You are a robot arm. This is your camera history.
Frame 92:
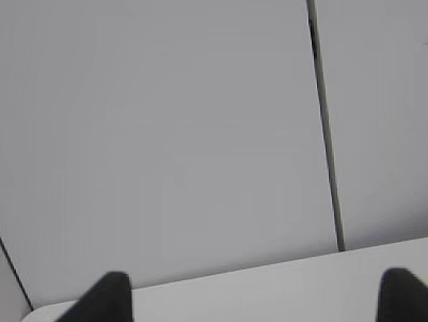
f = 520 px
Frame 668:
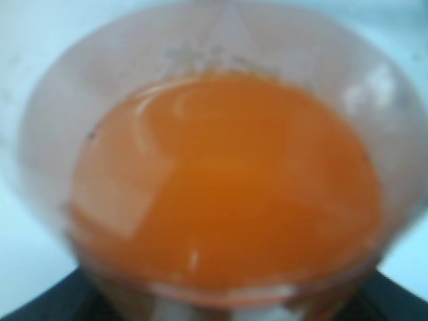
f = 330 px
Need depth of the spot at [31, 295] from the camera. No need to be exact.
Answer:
19 cm
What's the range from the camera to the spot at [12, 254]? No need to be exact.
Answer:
20 cm
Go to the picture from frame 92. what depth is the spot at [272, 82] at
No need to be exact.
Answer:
53 cm
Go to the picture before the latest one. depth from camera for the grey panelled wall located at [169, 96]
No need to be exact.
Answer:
54 cm
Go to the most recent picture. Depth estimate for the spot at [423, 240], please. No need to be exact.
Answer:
20 cm
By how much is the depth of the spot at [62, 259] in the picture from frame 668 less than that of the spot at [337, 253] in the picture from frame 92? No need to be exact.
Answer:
43 cm
